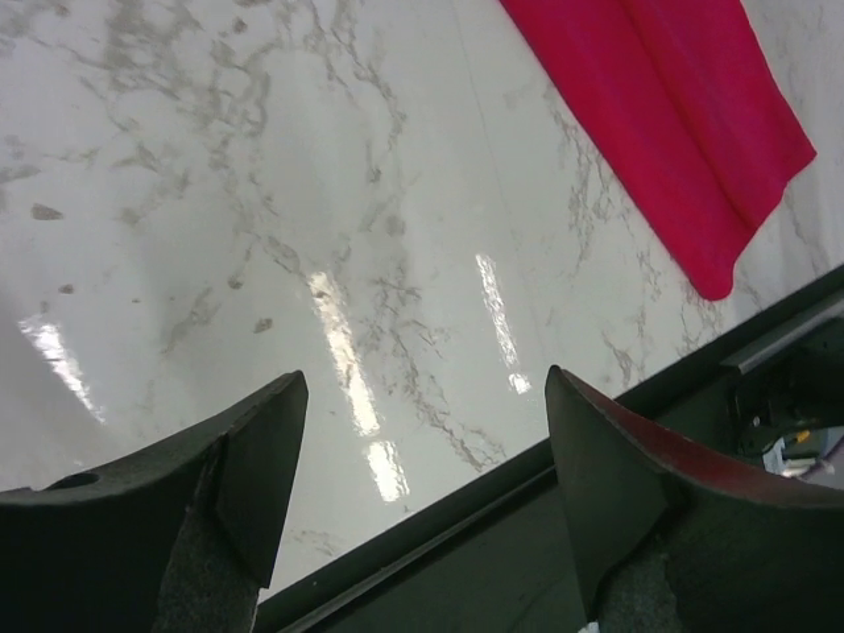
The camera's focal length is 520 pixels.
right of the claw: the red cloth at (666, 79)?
Yes
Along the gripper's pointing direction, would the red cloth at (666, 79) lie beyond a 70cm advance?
No
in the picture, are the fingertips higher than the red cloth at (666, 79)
No
